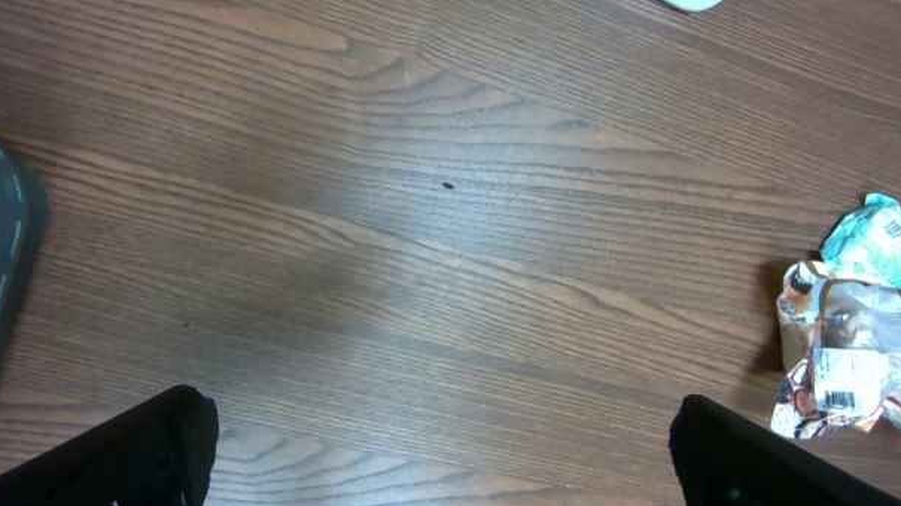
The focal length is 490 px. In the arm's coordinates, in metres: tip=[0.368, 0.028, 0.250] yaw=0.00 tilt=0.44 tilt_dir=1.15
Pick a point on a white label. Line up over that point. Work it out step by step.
White label: pixel (849, 371)
Spot straight below the gripper: (369, 273)
Offset right in the image ≈ 0.351 m
Offset up in the image ≈ -0.069 m
Image right, in the arm's axes = (cos(yaw), sin(yaw)) = (cos(0.00), sin(0.00)) = (1.000, 0.000)
Image up, in the arm's axes = (-sin(yaw), cos(yaw)) = (0.000, 1.000)
Move = offset right × image right + offset up × image up = 0.351 × (1.000, 0.000) + (-0.069) × (0.000, 1.000) = (0.351, -0.069) m
Target = tip + move = (0.368, 0.028) + (0.351, -0.069) = (0.719, -0.041) m
Distance to move = √(0.351² + (-0.069)²) = 0.358 m
Lined up already (within 0.02 m)? 0.358 ≥ 0.02, so no
